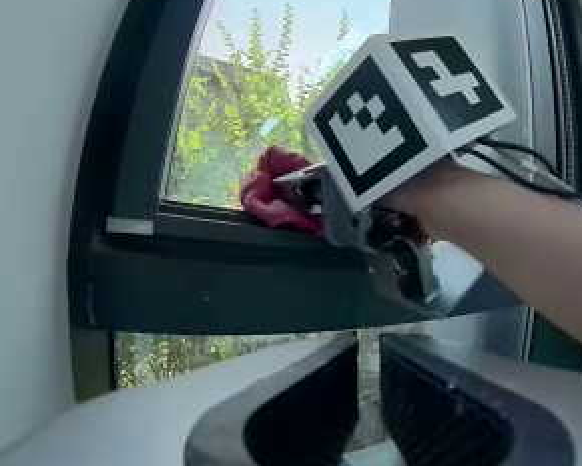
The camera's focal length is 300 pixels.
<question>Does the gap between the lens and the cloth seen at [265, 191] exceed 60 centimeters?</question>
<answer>no</answer>
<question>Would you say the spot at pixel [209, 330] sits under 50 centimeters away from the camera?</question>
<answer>yes</answer>
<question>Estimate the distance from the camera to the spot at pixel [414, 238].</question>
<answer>approximately 17.7 centimeters</answer>
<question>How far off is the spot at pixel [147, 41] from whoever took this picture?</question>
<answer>approximately 19.8 centimeters</answer>
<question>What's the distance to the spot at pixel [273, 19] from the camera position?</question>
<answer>approximately 32.1 centimeters</answer>
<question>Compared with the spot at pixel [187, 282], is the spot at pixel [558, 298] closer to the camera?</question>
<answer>yes</answer>
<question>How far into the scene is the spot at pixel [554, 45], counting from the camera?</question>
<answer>approximately 40.8 centimeters</answer>
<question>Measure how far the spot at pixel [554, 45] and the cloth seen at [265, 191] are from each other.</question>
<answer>approximately 69.8 centimeters</answer>
